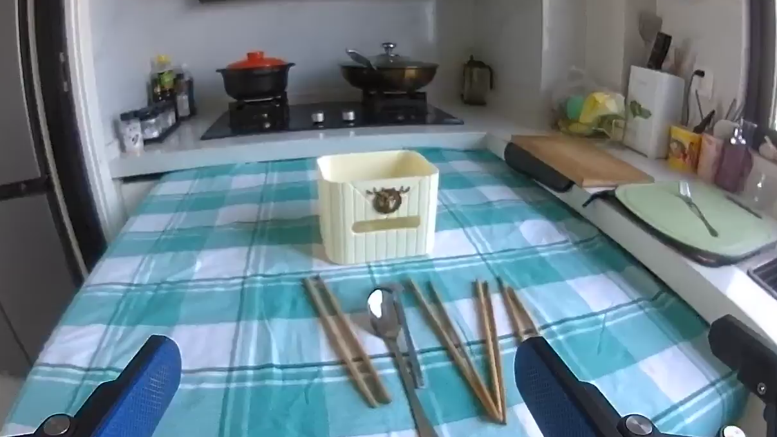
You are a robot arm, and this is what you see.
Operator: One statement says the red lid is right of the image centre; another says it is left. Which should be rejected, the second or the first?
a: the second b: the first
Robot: b: the first
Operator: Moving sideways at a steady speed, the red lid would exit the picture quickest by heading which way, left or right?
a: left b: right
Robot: a: left
